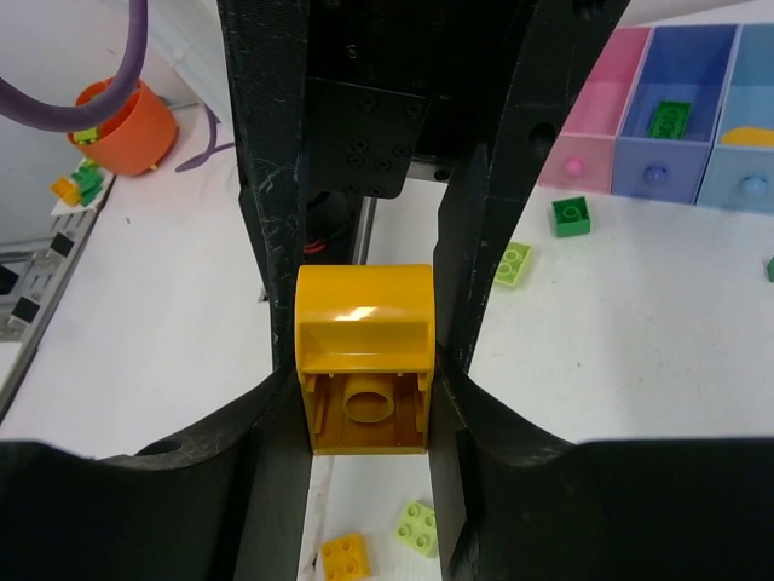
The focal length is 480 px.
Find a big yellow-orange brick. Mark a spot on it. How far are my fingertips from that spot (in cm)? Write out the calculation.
Where the fingertips would meet: pixel (372, 355), depth ≈ 14.9 cm
Big yellow-orange brick: pixel (345, 557), depth ≈ 37.1 cm
Forward = object depth - fingertip depth = 37.1 - 14.9 = 22.2 cm
Right of the fingertips ≈ -2.9 cm
Down from the fingertips ≈ 18.7 cm
Total distance = √(forward² + right² + down²) = √(22.2² + (-2.9)² + 18.7²) = 29.2 cm
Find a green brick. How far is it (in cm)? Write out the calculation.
Pixel: (571, 212)
Edge pixels: (569, 198), (574, 234)
Apparent size = √((574 - 569)² + (234 - 198)²) = 36 px
True size ≈ 3.7 cm
Depth = focal length × true size / apparent size = 480 × 3.7 / 36 = 49.3 cm
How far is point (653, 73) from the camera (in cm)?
52.2
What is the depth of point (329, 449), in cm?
12.9
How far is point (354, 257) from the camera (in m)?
0.55
